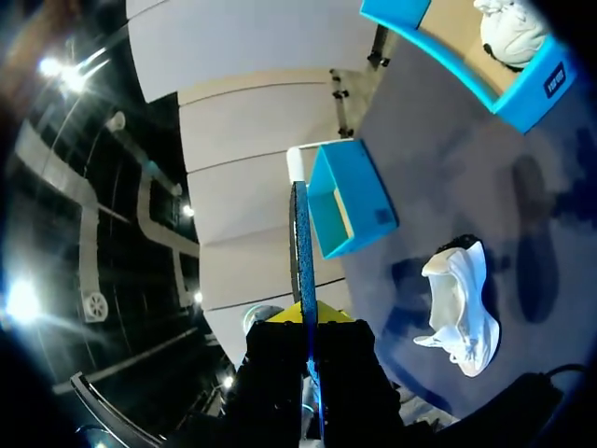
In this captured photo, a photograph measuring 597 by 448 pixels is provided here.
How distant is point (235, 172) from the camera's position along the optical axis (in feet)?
6.244

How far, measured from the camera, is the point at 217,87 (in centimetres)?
155.3

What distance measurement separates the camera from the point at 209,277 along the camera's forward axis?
169.0 centimetres

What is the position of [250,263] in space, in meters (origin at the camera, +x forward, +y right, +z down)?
(1.805, -0.585, 0.326)

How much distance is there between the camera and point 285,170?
202.8 cm

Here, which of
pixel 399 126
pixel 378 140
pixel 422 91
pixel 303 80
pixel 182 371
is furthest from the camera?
pixel 182 371

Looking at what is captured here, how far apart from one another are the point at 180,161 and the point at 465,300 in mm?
5829

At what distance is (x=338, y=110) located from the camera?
2.011 m

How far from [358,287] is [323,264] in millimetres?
967

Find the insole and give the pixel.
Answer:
(300, 253)

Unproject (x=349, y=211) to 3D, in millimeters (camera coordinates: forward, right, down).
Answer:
(493, 96, -46)

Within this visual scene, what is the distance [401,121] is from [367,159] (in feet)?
0.614

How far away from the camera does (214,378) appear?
175.14 inches

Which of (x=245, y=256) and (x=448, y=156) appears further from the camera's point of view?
(x=245, y=256)

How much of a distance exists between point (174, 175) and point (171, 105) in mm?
1984

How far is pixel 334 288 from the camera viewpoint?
1757 millimetres

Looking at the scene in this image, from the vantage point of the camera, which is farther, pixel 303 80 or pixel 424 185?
pixel 303 80

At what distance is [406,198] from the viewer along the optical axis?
1.474 ft
